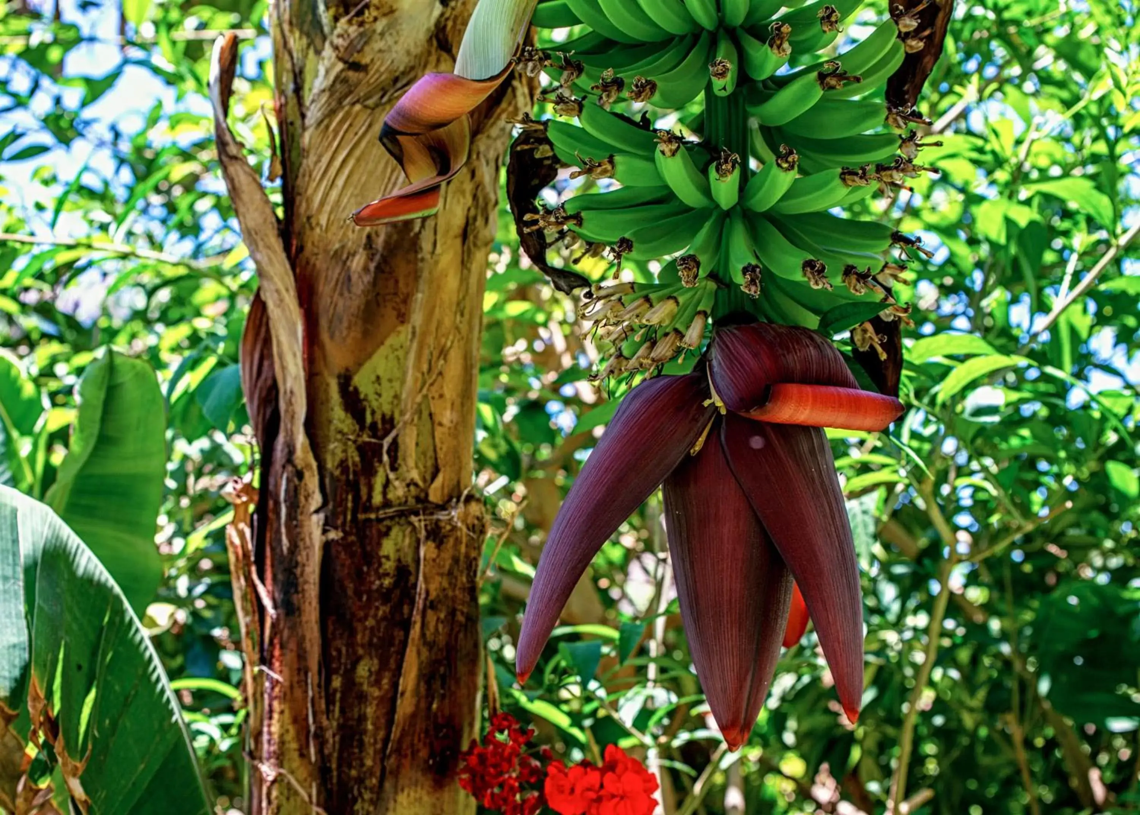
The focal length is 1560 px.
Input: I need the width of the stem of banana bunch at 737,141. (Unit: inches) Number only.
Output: 1.1
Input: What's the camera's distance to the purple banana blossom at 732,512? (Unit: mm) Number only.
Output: 1008
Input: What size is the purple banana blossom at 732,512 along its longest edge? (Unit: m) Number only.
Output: 0.271
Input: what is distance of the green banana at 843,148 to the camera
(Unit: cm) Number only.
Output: 119.5
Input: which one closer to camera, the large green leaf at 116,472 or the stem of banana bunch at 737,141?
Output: stem of banana bunch
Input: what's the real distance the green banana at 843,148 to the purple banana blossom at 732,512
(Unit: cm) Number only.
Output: 34.2
